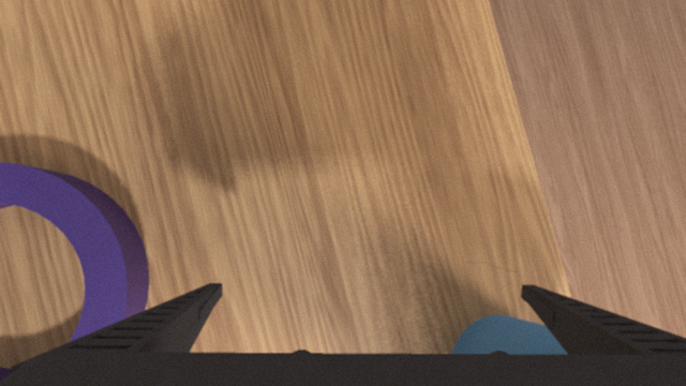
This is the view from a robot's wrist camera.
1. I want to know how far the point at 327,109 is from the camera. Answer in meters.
Roughly 0.200 m.
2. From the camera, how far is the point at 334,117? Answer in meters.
Looks like 0.200 m.
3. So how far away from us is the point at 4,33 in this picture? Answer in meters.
About 0.185 m.
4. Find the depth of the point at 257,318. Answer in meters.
Close to 0.190 m.
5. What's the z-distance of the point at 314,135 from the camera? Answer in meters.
It's 0.199 m away.
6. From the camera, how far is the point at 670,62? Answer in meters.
Close to 0.997 m.
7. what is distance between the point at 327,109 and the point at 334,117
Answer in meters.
approx 0.006 m
